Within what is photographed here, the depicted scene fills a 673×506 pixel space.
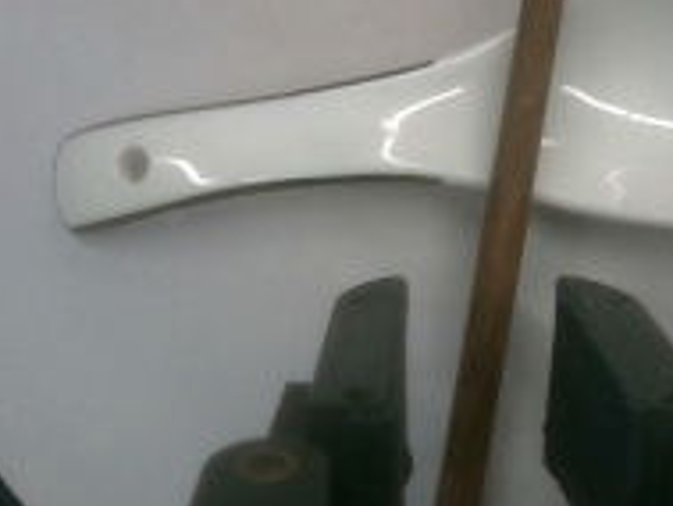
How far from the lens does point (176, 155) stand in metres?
0.126

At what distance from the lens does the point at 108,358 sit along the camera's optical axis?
0.454 ft

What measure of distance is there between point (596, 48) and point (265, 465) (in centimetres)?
8.2

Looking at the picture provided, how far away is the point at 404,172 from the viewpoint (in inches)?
4.66

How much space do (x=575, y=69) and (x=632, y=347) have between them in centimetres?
5.4

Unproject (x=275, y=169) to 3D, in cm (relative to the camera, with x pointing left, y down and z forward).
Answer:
(0.9, -1.3, 12.2)

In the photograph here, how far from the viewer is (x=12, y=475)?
0.140 m

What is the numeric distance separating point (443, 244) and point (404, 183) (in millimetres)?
12

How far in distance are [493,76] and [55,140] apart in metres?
0.080

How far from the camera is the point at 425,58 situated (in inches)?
5.19

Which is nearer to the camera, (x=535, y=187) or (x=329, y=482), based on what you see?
(x=329, y=482)

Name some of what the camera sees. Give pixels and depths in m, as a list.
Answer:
- white spoon (653,108): 0.111 m
- brown chopstick (510,215): 0.114 m

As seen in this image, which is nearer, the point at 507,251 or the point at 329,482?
the point at 329,482

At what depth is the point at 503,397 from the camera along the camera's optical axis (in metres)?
0.121

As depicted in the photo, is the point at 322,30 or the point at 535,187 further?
the point at 322,30

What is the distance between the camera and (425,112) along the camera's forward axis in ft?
0.387

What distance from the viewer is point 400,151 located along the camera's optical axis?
0.387 feet

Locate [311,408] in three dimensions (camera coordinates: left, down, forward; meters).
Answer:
(0.002, 0.015, 0.074)
